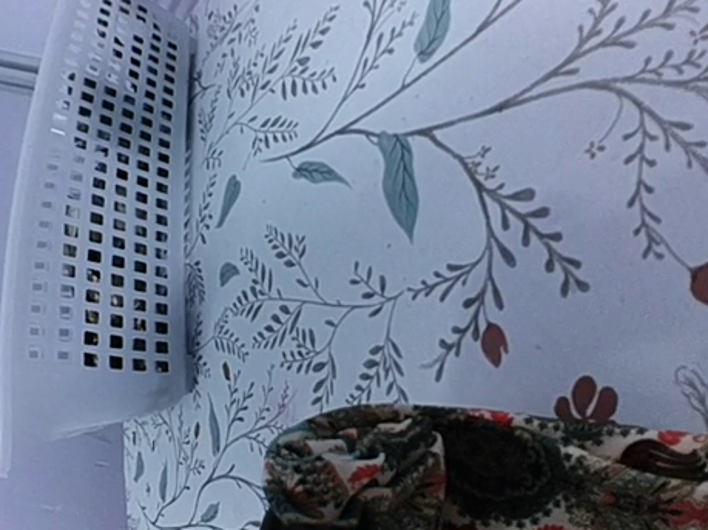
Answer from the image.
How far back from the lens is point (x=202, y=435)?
approximately 26.2 cm
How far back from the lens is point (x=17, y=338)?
approximately 19.4 cm
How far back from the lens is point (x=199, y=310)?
approximately 27.9 cm
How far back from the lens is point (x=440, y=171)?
approximately 14.9 cm
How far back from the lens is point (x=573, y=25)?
approximately 11.6 cm
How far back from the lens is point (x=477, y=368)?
approximately 13.0 cm
